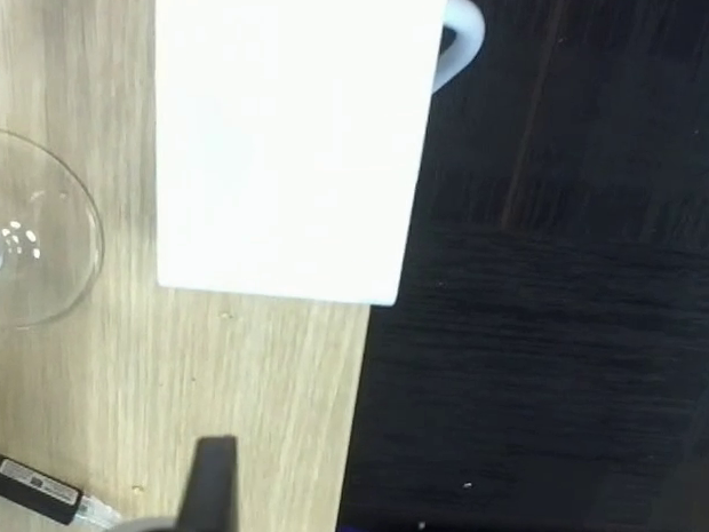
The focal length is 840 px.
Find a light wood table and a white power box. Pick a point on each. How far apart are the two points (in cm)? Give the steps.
Light wood table: pixel (268, 407), depth ≈ 35.1 cm
White power box: pixel (292, 124), depth ≈ 22.7 cm
Difference across the image ≈ 8.4 cm
Depth difference = 35.1 − 22.7 = 12.4 cm
Total distance = √(difference across the image² + depth difference²) = √(8.4² + 12.4²) = 15.0 cm
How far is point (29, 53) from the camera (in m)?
0.274
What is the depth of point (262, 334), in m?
0.332
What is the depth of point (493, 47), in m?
0.965
